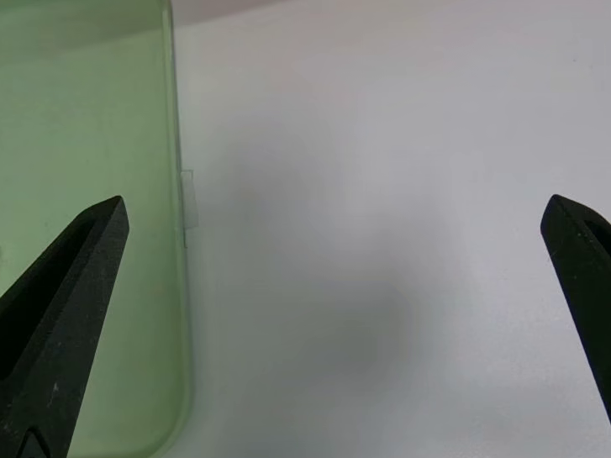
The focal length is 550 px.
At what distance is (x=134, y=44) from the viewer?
30.4cm

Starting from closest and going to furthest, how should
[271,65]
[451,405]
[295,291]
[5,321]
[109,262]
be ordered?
[5,321] → [109,262] → [451,405] → [295,291] → [271,65]

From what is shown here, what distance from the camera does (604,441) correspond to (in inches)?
8.44

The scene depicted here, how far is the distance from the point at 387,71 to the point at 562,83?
0.263ft

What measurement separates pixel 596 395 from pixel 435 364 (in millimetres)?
63

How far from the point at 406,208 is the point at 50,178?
189mm

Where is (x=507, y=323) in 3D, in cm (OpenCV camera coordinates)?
(8.5, 4.0, 23.2)

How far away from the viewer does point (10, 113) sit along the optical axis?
30.8 cm

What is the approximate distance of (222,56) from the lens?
0.960ft

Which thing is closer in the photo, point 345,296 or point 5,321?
point 5,321

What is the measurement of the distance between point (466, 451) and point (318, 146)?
0.151m

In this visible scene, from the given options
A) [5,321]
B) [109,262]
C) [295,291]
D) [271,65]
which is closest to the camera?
[5,321]

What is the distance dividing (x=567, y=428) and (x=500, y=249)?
0.250ft

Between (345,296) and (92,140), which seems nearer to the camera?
(345,296)

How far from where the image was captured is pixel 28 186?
0.293 meters

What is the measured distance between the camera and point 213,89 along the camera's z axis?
288 mm

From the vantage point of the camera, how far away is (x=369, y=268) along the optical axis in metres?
0.249

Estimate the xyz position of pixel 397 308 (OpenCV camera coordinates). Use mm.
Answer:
(40, 35, 242)

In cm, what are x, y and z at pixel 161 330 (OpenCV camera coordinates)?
(-6.9, 4.9, 25.8)

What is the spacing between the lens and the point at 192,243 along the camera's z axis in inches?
10.55

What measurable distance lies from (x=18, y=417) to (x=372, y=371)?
18.4 centimetres

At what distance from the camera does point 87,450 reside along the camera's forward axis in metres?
0.250

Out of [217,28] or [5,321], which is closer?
[5,321]
